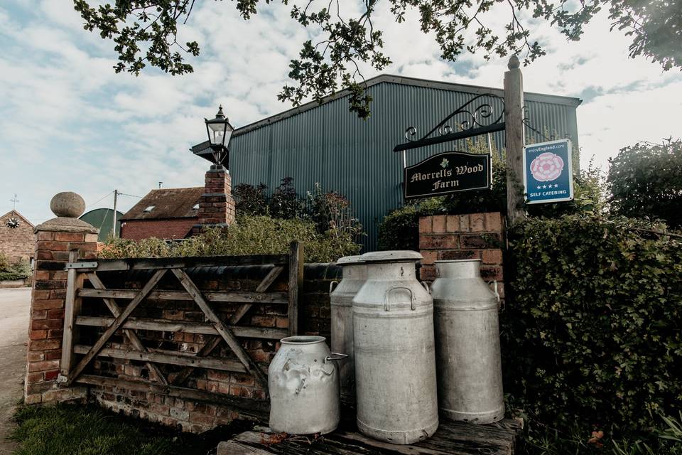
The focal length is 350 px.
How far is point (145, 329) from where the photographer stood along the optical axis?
316 centimetres

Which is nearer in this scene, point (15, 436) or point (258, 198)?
point (15, 436)

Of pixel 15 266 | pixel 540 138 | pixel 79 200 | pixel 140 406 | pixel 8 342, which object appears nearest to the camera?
pixel 140 406

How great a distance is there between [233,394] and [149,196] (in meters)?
25.3

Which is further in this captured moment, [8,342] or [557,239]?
[8,342]

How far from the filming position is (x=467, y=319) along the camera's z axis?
173cm

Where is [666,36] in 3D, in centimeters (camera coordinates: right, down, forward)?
(447, -262, 479)

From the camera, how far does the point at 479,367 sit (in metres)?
1.71

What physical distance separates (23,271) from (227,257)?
28.4m

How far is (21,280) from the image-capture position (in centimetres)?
2158

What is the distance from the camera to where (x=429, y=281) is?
2.24 m

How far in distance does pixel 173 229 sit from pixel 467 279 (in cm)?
2238

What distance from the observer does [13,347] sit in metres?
5.48

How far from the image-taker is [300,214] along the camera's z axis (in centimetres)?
1018

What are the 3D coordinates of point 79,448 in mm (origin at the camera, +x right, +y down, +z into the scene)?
(-1921, 1624, 2557)

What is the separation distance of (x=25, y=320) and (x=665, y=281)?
1097 centimetres

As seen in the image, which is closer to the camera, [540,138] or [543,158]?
[543,158]

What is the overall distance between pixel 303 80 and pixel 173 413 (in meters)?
3.75

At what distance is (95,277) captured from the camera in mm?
3523

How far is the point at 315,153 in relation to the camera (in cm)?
1120

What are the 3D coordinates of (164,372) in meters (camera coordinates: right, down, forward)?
(-1.61, 1.32, 3.18)

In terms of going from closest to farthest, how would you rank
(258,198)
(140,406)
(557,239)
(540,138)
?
(557,239), (140,406), (540,138), (258,198)

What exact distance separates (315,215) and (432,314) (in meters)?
8.47
